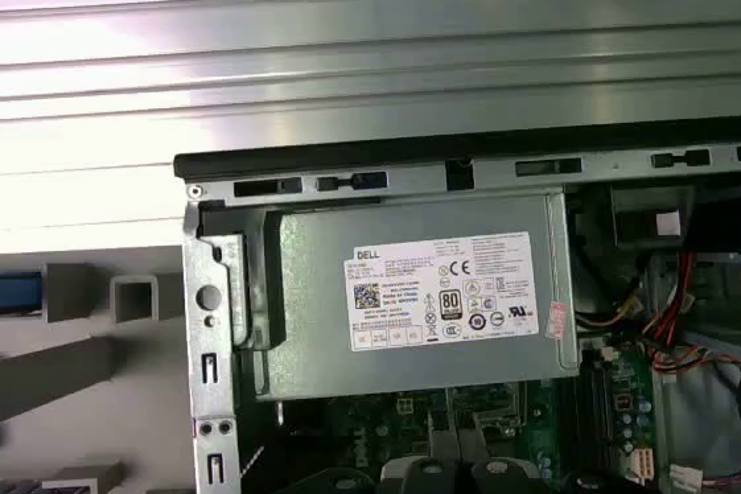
How much does the grey metal box measure along its longest side? Measure in mm. Digits only. 118
How much is the width of the grey metal box? Measure in mm. Digits only. 76
Estimate depth: the grey metal box. Measure in mm. Digits only. 213
